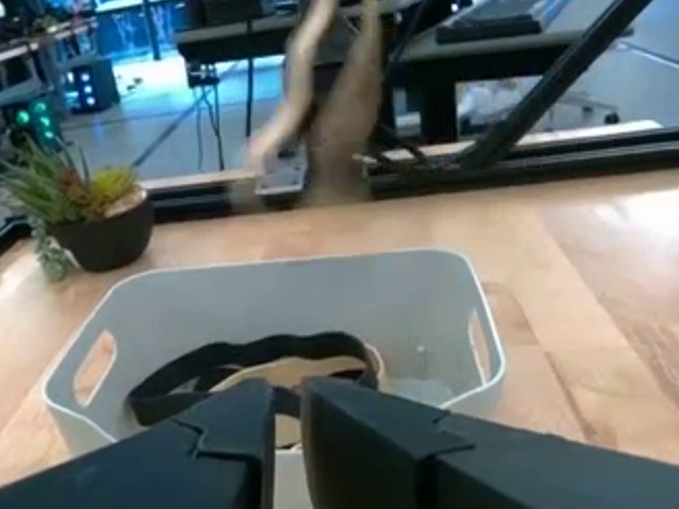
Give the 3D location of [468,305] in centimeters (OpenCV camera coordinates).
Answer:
(6.1, 2.5, 34.3)

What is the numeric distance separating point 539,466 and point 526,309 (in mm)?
415

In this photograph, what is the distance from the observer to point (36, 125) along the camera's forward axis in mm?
4395

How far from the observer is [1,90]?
4.313 m

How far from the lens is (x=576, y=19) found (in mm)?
1177

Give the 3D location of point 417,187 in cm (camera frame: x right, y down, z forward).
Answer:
(7.4, -6.7, 70.2)

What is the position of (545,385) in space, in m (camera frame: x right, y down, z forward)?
(0.109, 0.072, 0.387)

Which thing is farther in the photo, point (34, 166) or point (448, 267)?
point (34, 166)

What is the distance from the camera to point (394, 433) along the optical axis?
0.252 feet

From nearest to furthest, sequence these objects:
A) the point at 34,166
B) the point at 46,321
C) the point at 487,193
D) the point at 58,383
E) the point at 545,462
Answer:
the point at 545,462 → the point at 58,383 → the point at 46,321 → the point at 34,166 → the point at 487,193

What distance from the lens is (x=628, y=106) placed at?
351.9 centimetres

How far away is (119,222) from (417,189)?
0.982 feet

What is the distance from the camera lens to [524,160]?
70.6cm

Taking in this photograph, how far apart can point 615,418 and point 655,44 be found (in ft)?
13.588

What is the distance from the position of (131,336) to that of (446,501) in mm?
330

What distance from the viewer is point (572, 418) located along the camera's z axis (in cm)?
35.9

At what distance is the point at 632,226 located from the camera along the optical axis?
0.574m

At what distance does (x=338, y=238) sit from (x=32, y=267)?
308mm

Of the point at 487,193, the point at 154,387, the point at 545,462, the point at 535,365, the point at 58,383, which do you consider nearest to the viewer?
the point at 545,462

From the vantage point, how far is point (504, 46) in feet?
3.646

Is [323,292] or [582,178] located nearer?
[323,292]

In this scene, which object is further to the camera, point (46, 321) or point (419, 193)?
point (419, 193)

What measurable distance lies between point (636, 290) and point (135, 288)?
1.065 ft
